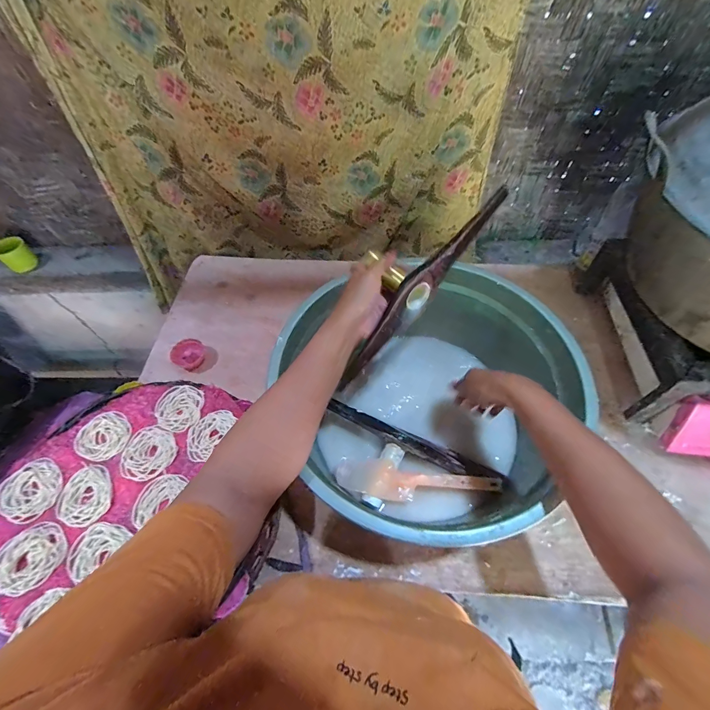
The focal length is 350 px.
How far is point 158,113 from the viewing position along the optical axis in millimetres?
642

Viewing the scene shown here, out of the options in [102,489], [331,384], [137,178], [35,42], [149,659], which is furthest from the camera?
[137,178]

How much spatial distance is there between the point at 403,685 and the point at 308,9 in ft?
2.60

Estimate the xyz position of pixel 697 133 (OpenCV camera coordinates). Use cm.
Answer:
(42.0, -27.2, 42.9)

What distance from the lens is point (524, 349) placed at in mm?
613

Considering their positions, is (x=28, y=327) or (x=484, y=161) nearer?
(x=484, y=161)

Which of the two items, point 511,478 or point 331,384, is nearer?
point 331,384

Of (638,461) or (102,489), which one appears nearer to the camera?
(102,489)

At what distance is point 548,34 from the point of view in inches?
24.46

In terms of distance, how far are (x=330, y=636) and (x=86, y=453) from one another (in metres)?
0.45

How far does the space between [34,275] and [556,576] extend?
1443mm

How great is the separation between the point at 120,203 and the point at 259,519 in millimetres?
794

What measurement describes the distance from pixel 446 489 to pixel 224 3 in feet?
2.58

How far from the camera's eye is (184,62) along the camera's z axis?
0.58 meters

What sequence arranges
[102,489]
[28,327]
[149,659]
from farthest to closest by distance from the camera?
[28,327] → [102,489] → [149,659]

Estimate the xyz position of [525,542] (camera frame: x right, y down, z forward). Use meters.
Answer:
(0.245, 0.268, 0.503)

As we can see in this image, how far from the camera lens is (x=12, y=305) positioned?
1083mm

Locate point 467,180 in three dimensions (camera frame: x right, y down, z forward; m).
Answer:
(0.250, -0.388, 0.779)

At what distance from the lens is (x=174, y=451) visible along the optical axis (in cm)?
50.9

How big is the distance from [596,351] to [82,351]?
59.61 inches

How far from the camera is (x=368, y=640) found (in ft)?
0.87

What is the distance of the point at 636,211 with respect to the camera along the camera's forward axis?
53.8 centimetres

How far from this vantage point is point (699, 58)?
25.49 inches
